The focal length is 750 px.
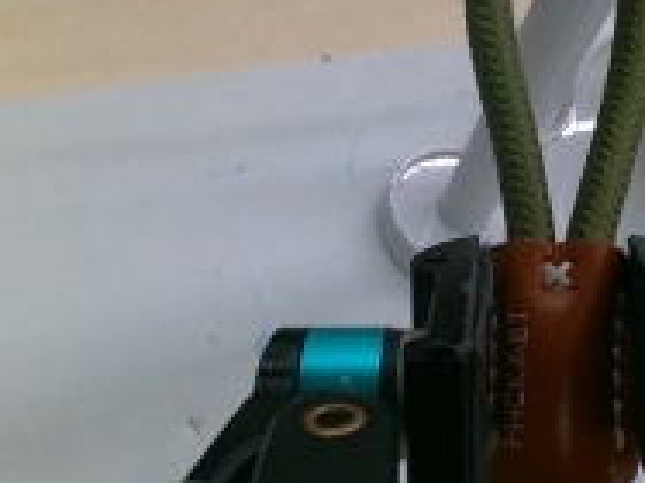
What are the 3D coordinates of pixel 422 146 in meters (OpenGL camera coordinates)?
(0.042, 0.039, -0.310)

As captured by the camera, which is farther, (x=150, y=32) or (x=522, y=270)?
(x=150, y=32)

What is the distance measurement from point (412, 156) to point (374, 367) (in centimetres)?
22.9

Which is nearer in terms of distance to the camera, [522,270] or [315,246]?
[522,270]

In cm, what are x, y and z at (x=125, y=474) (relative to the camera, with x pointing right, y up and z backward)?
(-5.5, -6.7, -23.0)

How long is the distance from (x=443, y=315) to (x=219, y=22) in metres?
0.297

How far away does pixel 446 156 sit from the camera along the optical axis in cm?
29.0

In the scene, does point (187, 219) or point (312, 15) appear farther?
point (312, 15)

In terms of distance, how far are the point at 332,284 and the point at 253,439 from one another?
0.192m

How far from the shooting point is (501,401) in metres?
0.097

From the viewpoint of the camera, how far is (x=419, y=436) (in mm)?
77

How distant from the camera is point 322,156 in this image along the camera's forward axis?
0.299 metres

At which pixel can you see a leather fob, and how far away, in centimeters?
[557,377], 9.5 centimeters

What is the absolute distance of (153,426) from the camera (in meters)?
0.238

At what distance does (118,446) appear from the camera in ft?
0.767

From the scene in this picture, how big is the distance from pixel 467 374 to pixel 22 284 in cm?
21.0

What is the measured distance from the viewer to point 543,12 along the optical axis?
0.191m

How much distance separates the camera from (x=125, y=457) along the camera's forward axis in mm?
232
